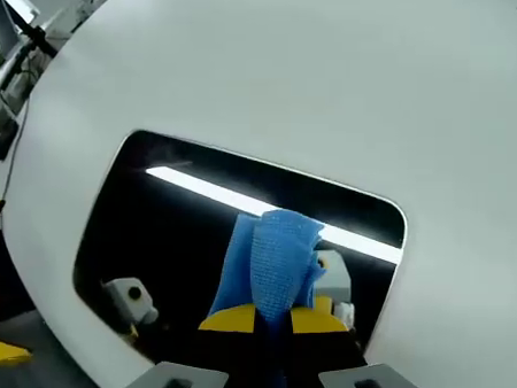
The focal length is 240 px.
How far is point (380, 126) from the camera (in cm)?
15.3
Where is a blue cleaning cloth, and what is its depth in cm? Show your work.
Pixel: (271, 270)
Endpoints: (260, 313), (290, 211)
Span in the image = √((290 - 260)² + (313 - 211)²) = 106 px
True span ≈ 4.9 cm
Distance from the camera = focal length × true span / span in the image = 240 × 4.9 / 106 = 11.1 cm
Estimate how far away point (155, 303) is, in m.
0.14
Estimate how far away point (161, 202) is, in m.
0.16
